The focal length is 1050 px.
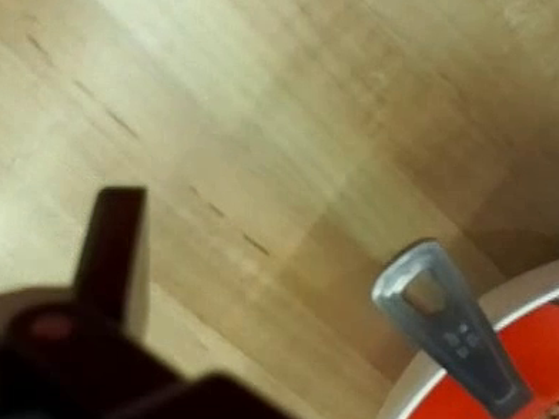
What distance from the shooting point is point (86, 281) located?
0.416 ft

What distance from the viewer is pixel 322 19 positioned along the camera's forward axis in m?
0.301

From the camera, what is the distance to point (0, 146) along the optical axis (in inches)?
11.72

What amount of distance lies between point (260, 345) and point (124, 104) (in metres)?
0.095

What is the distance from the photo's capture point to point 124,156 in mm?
307

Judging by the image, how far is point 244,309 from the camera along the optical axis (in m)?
0.337

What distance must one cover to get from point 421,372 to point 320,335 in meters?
0.071

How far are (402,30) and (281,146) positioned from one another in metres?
0.050

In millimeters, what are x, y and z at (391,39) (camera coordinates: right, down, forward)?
(33, -51, 308)

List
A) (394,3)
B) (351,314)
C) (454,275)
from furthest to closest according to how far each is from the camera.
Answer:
(351,314), (394,3), (454,275)

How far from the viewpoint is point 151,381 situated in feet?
0.342

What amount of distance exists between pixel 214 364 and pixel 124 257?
0.216 meters

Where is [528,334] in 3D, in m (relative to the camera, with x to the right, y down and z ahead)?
(0.073, 0.036, 0.313)

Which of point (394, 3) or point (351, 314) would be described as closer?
point (394, 3)

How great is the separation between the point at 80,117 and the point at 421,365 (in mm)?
118

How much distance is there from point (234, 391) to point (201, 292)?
234mm

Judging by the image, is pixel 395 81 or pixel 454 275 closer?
pixel 454 275

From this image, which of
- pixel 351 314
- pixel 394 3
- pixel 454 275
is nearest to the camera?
pixel 454 275

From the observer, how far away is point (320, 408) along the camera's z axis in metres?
0.359

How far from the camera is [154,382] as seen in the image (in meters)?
0.104

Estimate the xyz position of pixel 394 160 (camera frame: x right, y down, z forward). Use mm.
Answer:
(35, -16, 326)

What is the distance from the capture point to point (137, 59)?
0.295m

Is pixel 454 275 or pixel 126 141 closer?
pixel 454 275
